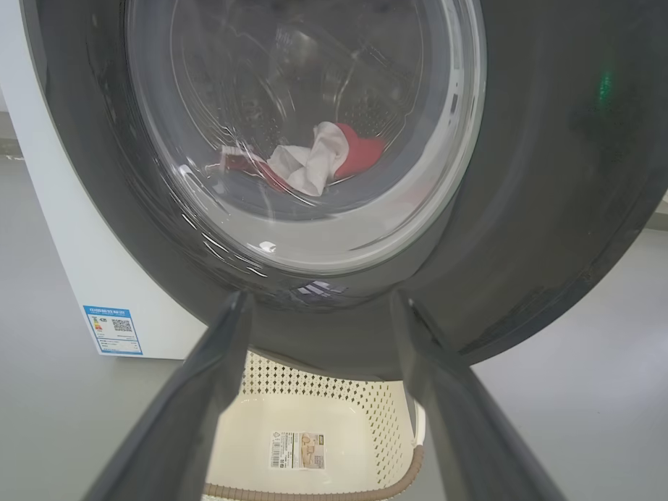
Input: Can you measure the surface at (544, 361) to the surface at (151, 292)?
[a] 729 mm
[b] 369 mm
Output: a
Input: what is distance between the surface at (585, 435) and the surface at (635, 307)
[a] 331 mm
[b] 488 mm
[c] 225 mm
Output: b
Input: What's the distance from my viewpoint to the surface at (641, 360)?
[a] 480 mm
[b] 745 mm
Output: b
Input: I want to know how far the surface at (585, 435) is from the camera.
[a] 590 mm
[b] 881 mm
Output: a
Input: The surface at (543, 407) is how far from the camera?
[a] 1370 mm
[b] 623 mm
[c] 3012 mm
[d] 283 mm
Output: b
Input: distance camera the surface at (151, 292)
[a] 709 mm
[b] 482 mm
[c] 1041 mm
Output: b
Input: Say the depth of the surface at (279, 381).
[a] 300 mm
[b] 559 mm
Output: b
